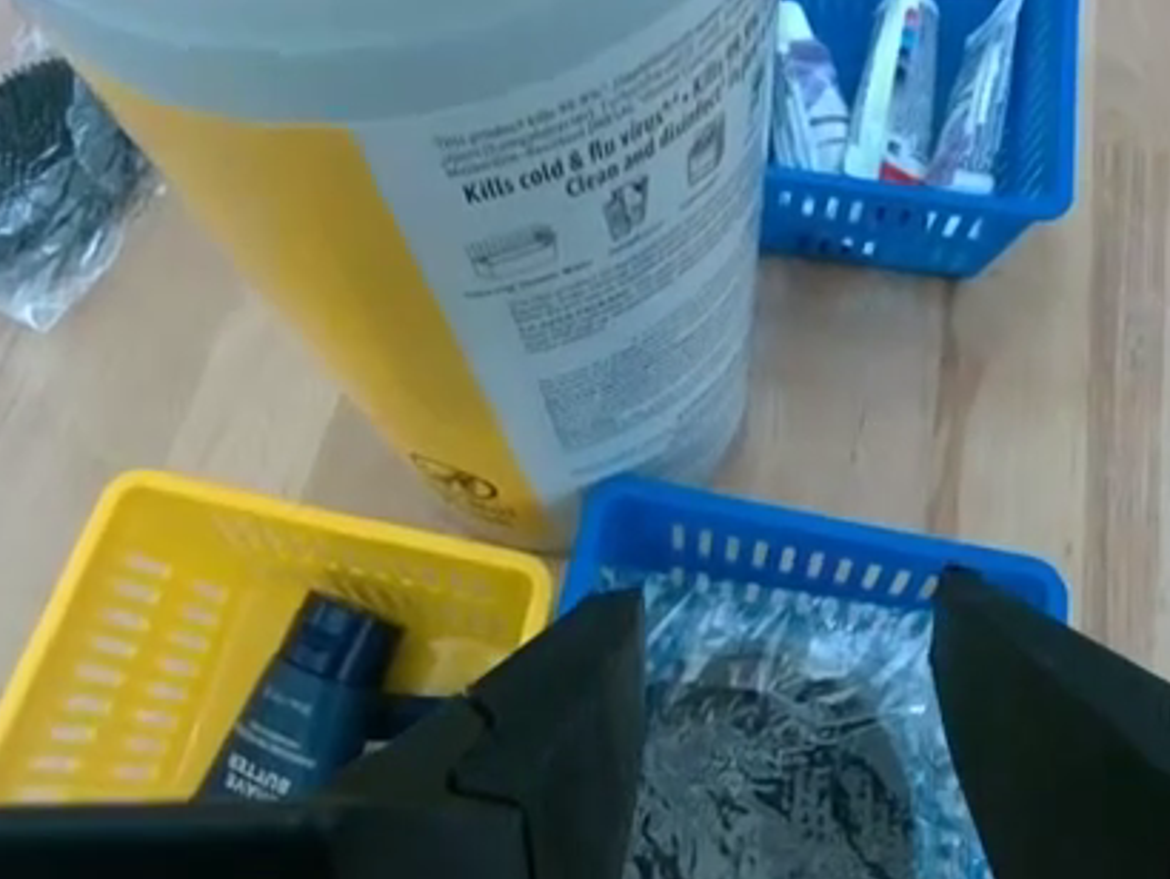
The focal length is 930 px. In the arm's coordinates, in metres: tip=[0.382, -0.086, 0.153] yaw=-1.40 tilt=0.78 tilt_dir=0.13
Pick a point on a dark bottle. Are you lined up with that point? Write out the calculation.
Dark bottle: at (306, 694)
Spot straight below the gripper: (721, 746)
Offset right in the picture ≈ -0.104 m
Offset up in the picture ≈ 0.012 m
Picture right, in the arm's axes = (cos(yaw), sin(yaw)) = (cos(-1.40), sin(-1.40)) = (0.170, -0.985)
Picture up, in the arm's axes = (-sin(yaw), cos(yaw)) = (0.985, 0.170)
Move = offset right × picture right + offset up × picture up = -0.104 × (0.170, -0.985) + 0.012 × (0.985, 0.170) = (-0.006, 0.104) m
Target = tip + move = (0.382, -0.086) + (-0.006, 0.104) = (0.376, 0.018) m
Distance to move = √((-0.006)² + 0.104²) = 0.104 m
Lined up (within 0.02 m)? 0.104 ≥ 0.02, so no
